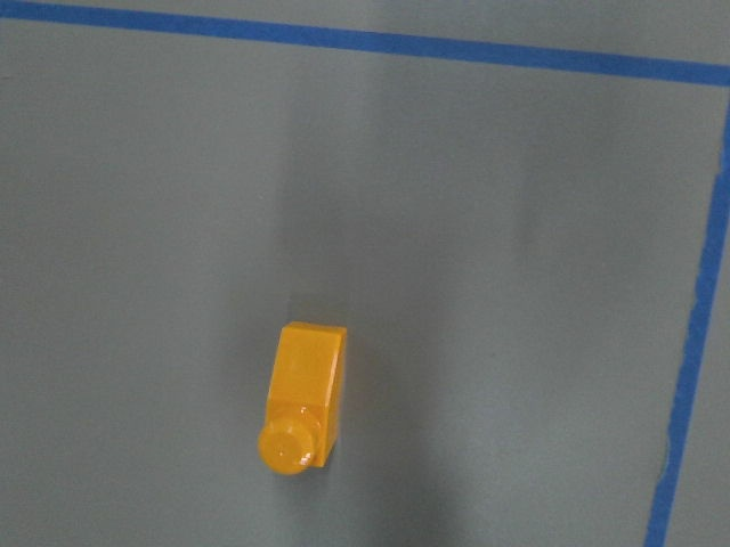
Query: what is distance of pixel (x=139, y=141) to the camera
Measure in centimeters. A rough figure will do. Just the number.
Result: 29
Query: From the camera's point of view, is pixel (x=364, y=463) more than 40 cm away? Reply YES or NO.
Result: NO
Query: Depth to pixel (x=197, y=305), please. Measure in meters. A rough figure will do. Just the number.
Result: 0.30
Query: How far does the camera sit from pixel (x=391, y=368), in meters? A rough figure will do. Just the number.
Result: 0.29
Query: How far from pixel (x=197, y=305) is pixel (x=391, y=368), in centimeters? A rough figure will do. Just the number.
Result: 12
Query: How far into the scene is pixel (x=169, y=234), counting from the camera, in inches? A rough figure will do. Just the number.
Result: 12
